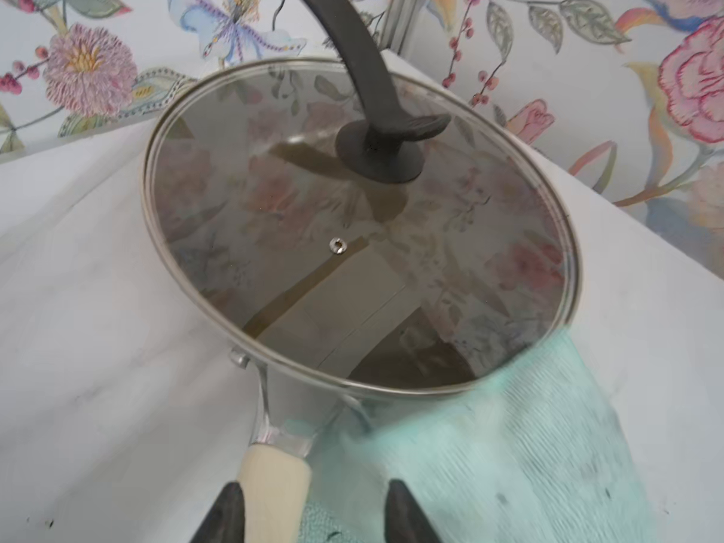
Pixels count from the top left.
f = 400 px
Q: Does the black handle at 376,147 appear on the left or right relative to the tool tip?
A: Right
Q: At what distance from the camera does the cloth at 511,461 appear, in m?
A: About 0.157 m
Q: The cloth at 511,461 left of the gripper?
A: No
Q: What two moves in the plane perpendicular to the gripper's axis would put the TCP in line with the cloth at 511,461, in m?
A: 0.076 m right and 0.043 m down
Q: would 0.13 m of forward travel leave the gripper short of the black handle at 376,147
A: Yes
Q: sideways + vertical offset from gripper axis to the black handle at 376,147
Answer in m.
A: 0.038 m right and 0.042 m up
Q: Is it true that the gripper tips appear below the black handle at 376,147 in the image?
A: Yes
